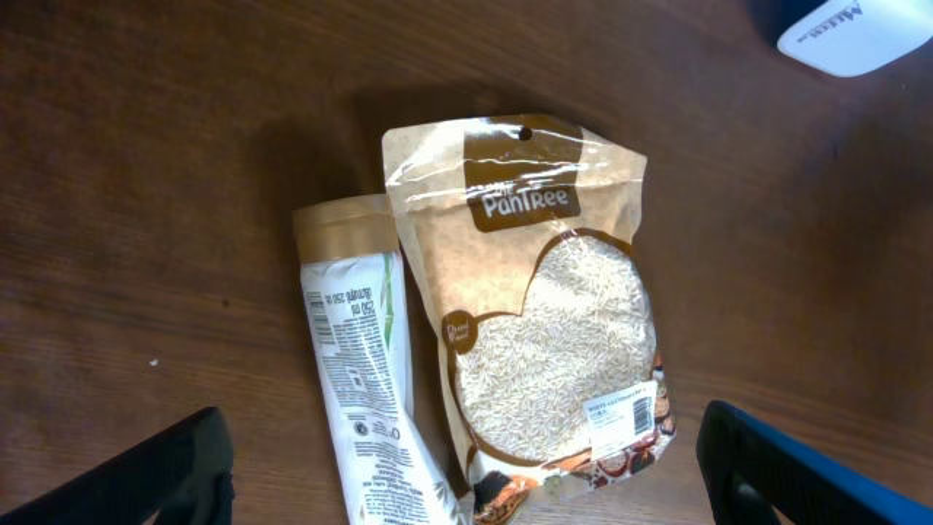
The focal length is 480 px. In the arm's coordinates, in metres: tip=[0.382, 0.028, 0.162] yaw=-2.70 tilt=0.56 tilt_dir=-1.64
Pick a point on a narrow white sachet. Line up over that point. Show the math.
Narrow white sachet: at (357, 381)
Going straight down, the gripper lands at: (384, 344)
Gap right in the picture ≈ -0.011 m
Gap up in the picture ≈ -0.018 m
Picture right, in the arm's axes = (cos(yaw), sin(yaw)) = (cos(-2.70), sin(-2.70)) = (-0.904, -0.427)
Picture up, in the arm's axes = (-sin(yaw), cos(yaw)) = (0.427, -0.904)
Move = gap right * picture right + gap up * picture up = -0.011 * (-0.904, -0.427) + (-0.018) * (0.427, -0.904) = (0.002, 0.021) m
Goal = tip + move = (0.382, 0.028) + (0.002, 0.021) = (0.384, 0.049) m
Distance to move = sqrt(0.002^2 + 0.021^2) = 0.021 m
Lined up before the move (within 0.02 m)? 0.021 >= 0.02, so no
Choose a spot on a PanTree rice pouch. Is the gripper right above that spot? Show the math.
PanTree rice pouch: at (540, 321)
Going straight down, the gripper lands at: (384, 344)
Gap right in the picture ≈ 0.093 m
Gap up in the picture ≈ 0.006 m
Picture right, in the arm's axes = (cos(yaw), sin(yaw)) = (cos(-2.70), sin(-2.70)) = (-0.904, -0.427)
Picture up, in the arm's axes = (-sin(yaw), cos(yaw)) = (0.427, -0.904)
Move = gap right * picture right + gap up * picture up = 0.093 * (-0.904, -0.427) + 0.006 * (0.427, -0.904) = (-0.082, -0.045) m
Goal = tip + move = (0.382, 0.028) + (-0.082, -0.045) = (0.300, -0.017) m
Distance to move = sqrt((-0.082)^2 + (-0.045)^2) = 0.094 m
Lined up (within 0.02 m)? 0.094 >= 0.02, so no
